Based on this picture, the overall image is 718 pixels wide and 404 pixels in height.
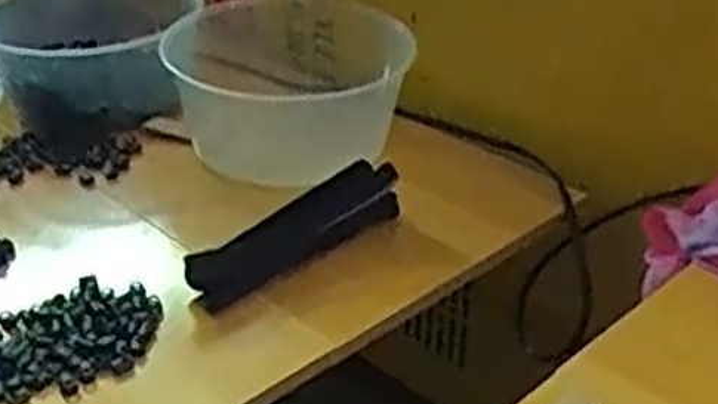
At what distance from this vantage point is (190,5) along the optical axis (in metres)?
1.077

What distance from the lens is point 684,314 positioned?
64.5 centimetres

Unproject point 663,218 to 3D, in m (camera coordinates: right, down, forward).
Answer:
(0.236, 0.013, 0.818)

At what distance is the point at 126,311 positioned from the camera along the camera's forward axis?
0.764 metres

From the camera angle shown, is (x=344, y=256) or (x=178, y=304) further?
(x=344, y=256)

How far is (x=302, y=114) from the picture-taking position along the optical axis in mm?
997

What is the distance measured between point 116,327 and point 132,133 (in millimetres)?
369

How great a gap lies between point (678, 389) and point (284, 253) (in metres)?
0.340

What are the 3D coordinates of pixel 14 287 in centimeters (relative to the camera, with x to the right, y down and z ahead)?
(-29.4, 7.3, 86.1)

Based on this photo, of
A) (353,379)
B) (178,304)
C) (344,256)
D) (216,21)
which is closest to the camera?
(178,304)

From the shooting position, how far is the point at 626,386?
0.616m

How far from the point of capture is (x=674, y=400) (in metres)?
0.614

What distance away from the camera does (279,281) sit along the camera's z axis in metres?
0.828

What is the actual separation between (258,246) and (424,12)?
38.5 cm

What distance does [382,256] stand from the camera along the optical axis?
87.0cm

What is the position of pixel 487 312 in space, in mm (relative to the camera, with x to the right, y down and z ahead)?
(164, 142, 1325)

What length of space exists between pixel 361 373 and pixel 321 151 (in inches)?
16.42

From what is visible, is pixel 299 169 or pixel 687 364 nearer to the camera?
pixel 687 364

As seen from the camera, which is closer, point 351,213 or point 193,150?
point 351,213

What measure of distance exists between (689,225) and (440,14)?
0.412m

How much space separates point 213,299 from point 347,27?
17.75 inches

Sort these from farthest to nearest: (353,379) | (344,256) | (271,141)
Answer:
(353,379), (271,141), (344,256)

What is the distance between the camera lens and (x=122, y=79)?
1029mm
